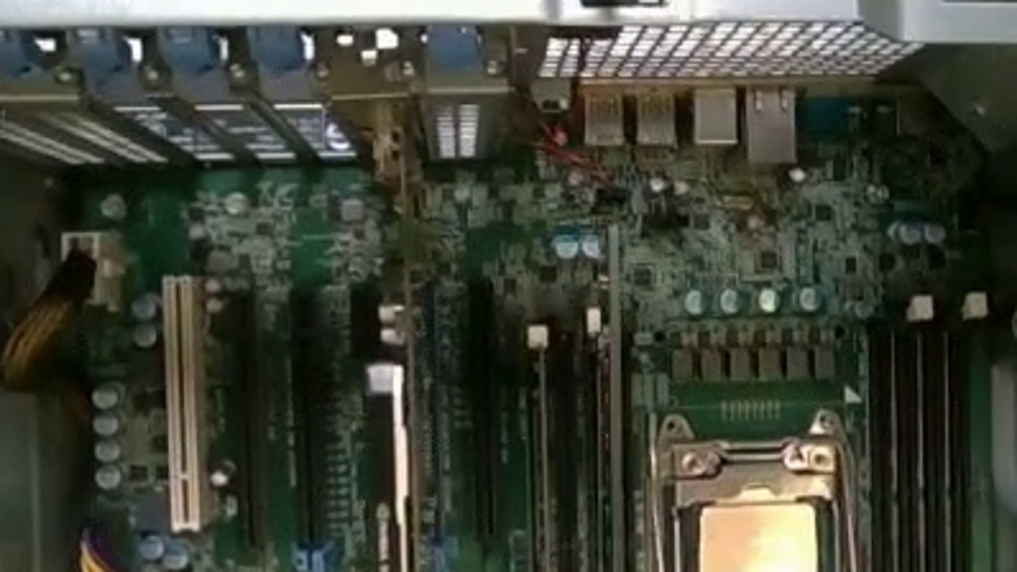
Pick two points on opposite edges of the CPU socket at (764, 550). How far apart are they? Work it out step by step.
Actual span ≈ 7.1 cm
Edge pixels: (657, 550), (849, 550)
Apparent span = 849 - 657 = 192 px
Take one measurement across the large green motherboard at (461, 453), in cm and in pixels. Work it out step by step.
Actual span ≈ 31.5 cm
Edge pixels: (96, 486), (981, 408)
Apparent span = sqrt((981 - 96)^2 + (486 - 408)^2) = 888 px
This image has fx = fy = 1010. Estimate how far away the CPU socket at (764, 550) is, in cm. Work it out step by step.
Depth = focal length * actual span / apparent span = 1010 * 7.1 / 192 = 37.3 cm
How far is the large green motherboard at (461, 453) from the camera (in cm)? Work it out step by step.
Depth = focal length * actual span / apparent span = 1010 * 31.5 / 888 = 35.8 cm
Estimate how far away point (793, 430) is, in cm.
36.5
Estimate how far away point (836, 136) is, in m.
0.363
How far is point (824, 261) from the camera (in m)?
0.365
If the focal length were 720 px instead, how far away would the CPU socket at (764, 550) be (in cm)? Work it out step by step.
Depth = focal length * actual span / apparent span = 720 * 7.1 / 192 = 26.6 cm
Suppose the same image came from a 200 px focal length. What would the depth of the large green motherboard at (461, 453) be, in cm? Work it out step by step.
Depth = focal length * actual span / apparent span = 200 * 31.5 / 888 = 7.1 cm
